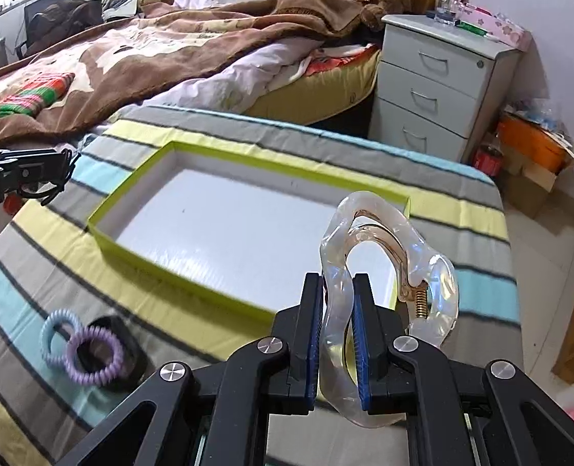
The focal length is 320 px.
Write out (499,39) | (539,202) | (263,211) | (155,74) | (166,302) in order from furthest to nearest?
(539,202) → (499,39) → (155,74) → (263,211) → (166,302)

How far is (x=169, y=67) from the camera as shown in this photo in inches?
28.90

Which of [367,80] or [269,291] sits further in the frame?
[367,80]

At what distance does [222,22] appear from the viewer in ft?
3.383

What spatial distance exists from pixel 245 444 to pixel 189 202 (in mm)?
292

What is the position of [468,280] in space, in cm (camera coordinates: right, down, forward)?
(16.3, 4.7, 25.1)

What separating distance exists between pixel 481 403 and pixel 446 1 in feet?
4.415

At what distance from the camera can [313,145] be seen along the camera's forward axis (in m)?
0.390

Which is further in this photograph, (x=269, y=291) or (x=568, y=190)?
(x=568, y=190)

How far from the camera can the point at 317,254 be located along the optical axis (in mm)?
276

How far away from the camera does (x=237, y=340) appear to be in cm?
22.5

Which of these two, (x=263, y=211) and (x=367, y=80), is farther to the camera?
(x=367, y=80)

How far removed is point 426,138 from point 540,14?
2.428 ft

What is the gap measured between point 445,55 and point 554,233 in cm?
82.4

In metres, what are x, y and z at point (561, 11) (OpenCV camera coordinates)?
(0.988, -0.814, 0.599)

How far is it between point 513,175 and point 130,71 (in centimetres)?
127.8

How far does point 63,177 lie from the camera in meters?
0.185

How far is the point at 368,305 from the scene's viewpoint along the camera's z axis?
0.097 metres

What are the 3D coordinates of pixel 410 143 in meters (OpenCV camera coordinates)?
(0.432, -0.313, 1.018)

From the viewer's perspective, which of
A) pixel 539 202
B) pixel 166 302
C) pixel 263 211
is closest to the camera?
pixel 166 302

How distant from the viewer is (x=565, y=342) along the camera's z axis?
600mm

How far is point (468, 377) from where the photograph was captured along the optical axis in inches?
2.54

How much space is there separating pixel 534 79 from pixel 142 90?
1.355 m
